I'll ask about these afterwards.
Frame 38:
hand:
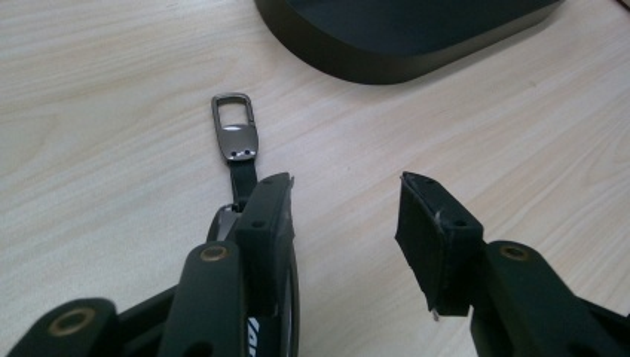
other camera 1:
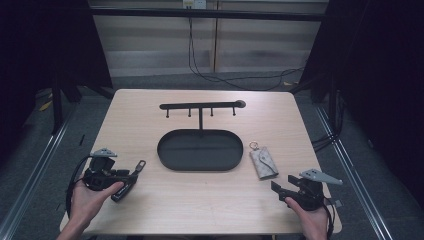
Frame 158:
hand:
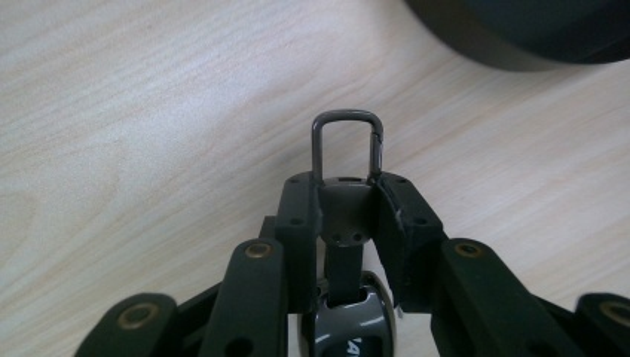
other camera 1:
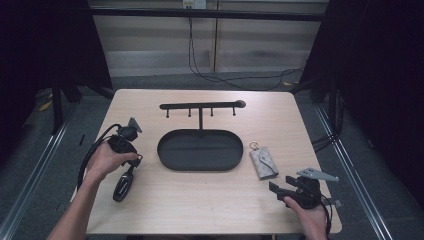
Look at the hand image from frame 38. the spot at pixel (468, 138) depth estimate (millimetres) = 213
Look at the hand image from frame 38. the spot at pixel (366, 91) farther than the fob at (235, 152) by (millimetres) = 44
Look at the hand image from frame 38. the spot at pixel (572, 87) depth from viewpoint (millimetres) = 255
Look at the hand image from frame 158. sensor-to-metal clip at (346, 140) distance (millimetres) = 140
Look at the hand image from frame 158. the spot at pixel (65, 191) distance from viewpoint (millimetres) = 130
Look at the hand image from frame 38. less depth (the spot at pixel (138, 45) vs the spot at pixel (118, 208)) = spot at pixel (118, 208)
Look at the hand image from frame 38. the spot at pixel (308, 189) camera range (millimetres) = 175
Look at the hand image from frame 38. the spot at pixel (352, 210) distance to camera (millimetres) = 177
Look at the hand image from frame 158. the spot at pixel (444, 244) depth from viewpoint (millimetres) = 73
